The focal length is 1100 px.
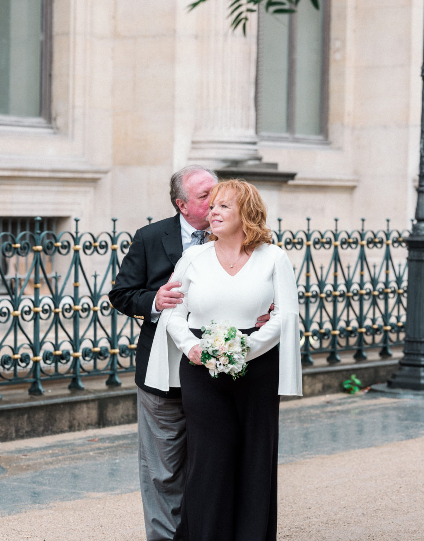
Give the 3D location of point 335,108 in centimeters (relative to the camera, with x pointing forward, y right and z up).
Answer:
(1529, 172, 226)

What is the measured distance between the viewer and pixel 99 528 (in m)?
5.79

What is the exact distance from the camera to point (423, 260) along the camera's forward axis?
1033 centimetres

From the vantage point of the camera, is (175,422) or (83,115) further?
(83,115)

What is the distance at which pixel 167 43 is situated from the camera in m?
12.2

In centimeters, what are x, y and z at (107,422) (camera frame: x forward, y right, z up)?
(841, -79, -116)

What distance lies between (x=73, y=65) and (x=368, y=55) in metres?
4.71

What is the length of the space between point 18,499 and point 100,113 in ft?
22.9

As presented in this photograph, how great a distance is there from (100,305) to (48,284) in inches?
23.4

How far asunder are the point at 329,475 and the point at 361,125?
9.07 meters

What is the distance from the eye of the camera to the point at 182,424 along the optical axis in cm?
515

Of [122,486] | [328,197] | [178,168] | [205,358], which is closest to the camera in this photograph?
[205,358]

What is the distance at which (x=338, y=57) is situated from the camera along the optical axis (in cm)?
1528

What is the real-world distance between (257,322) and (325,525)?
160 centimetres

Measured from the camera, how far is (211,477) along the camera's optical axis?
16.0 ft

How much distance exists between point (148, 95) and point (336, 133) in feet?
12.4

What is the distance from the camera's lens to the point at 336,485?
6765 millimetres

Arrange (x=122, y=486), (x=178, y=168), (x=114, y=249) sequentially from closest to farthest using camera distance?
(x=122, y=486)
(x=114, y=249)
(x=178, y=168)

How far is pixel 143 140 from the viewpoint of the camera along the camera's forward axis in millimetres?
12516

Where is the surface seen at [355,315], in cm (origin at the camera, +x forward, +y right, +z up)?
(1096, 142, -45)

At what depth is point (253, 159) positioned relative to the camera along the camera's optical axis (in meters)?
12.5

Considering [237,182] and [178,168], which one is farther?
[178,168]

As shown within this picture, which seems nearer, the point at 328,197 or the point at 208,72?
the point at 208,72
